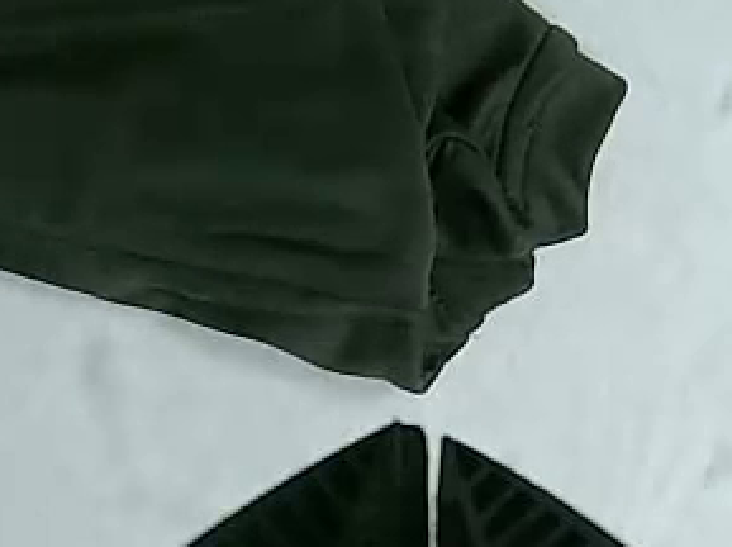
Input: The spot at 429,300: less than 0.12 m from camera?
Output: no
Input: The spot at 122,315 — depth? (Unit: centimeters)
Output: approximately 29.3 cm
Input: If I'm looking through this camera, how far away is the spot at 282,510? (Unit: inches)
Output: approximately 4.7 in
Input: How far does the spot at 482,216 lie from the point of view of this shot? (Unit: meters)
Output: approximately 0.293 m
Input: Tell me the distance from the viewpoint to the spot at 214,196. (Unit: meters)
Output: approximately 0.284 m
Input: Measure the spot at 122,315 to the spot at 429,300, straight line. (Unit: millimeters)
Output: approximately 76 mm
